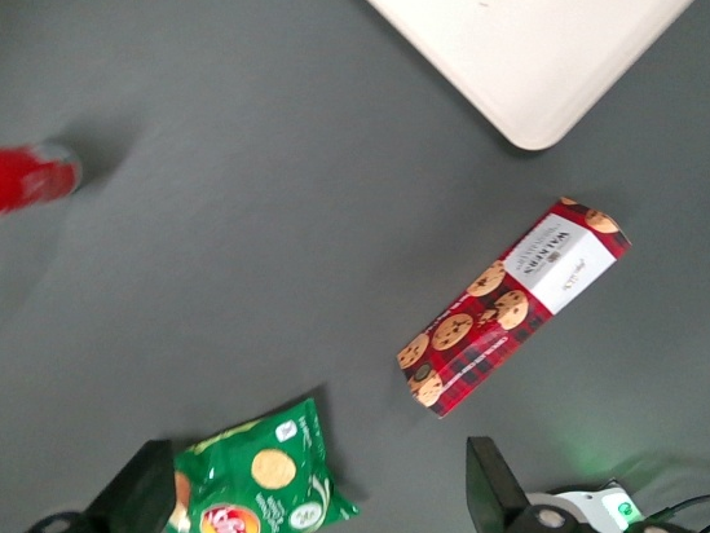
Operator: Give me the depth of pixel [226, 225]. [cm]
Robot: 50.1
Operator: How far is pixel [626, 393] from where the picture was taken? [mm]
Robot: 586
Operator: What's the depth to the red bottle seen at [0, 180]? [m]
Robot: 0.338
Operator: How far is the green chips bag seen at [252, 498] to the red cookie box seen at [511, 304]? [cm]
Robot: 32.3
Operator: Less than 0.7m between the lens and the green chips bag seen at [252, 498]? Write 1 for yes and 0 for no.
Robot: 1
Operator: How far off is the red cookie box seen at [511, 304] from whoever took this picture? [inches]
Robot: 17.8
